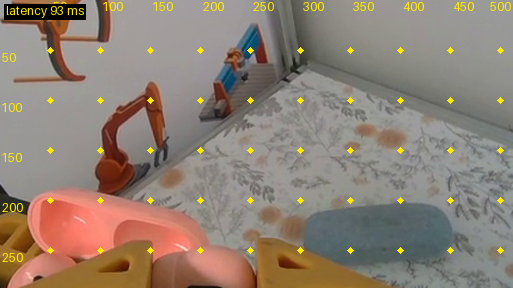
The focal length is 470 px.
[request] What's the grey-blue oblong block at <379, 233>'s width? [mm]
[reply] 61
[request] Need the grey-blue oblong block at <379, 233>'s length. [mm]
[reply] 160
